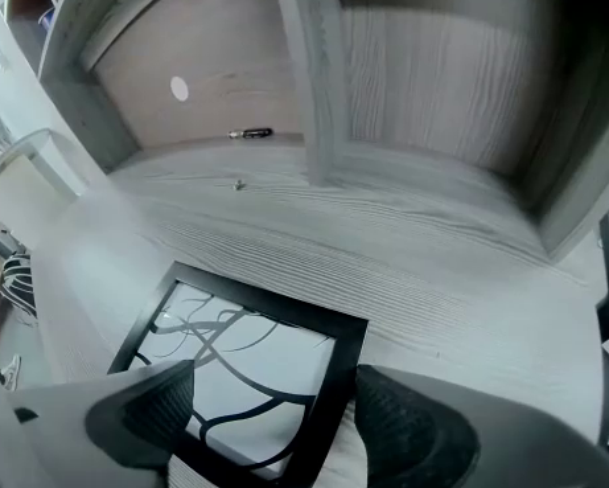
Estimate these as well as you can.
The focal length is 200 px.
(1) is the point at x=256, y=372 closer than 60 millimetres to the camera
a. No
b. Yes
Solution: a
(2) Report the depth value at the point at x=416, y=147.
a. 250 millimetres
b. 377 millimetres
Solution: a
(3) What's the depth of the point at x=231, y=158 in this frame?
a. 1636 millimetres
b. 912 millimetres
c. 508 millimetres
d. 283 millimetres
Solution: d
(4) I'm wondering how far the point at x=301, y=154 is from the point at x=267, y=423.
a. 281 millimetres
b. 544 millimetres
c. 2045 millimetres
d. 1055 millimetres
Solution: a
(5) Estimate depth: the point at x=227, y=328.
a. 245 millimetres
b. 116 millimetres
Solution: b
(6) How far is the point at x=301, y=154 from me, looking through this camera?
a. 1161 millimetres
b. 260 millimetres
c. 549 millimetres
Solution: b
